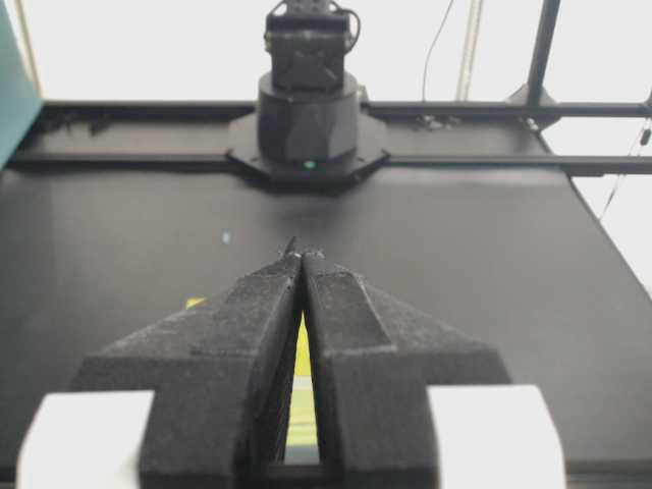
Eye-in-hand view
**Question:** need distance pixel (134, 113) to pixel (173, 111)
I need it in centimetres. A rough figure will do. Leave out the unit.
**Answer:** 5

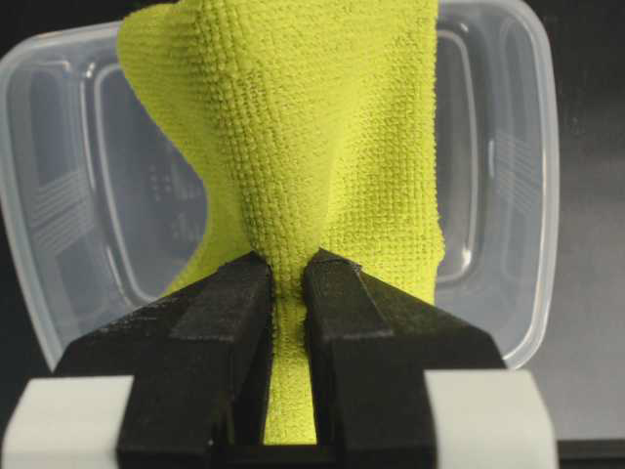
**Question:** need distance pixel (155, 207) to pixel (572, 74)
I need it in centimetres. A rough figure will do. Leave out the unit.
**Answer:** 18

